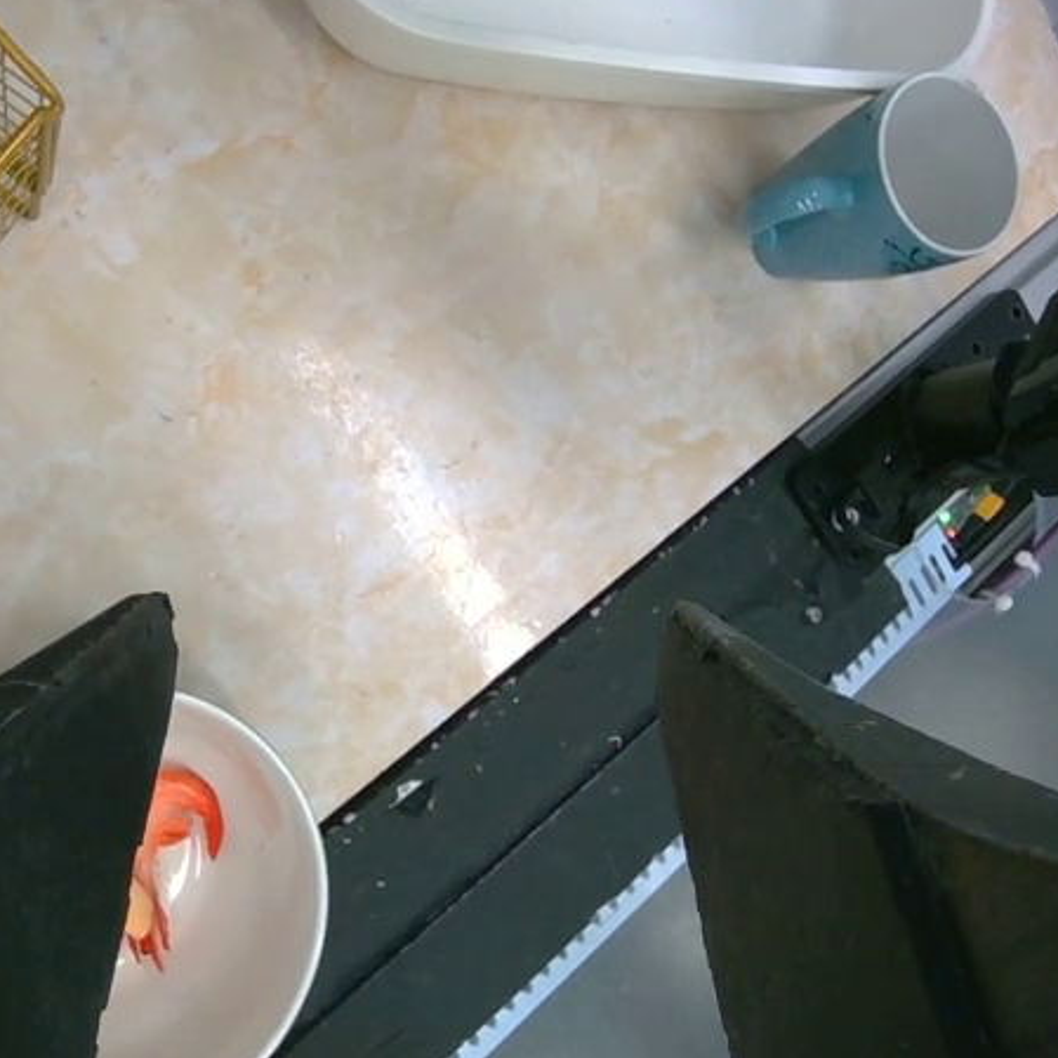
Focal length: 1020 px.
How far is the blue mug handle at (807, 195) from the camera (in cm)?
45.9
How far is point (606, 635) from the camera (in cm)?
48.5
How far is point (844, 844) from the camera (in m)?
0.08
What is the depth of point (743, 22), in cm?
53.0
